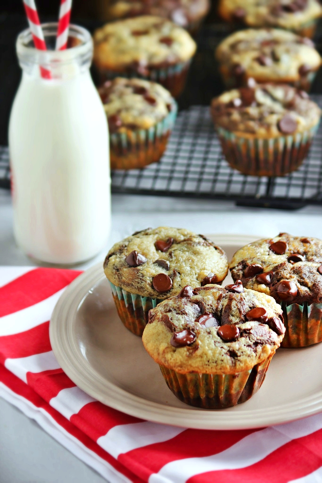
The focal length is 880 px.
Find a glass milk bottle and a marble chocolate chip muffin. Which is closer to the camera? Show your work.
Glass milk bottle: at (59, 152), depth ≈ 55.3 cm
Marble chocolate chip muffin: at (215, 342), depth ≈ 44.6 cm
Compare the depths: 44.6 < 55.3
Answer: marble chocolate chip muffin
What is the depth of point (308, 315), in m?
0.489
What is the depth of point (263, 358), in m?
0.448
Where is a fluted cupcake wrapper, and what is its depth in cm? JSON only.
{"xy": [215, 386], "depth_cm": 45.2}
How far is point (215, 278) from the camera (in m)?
0.499
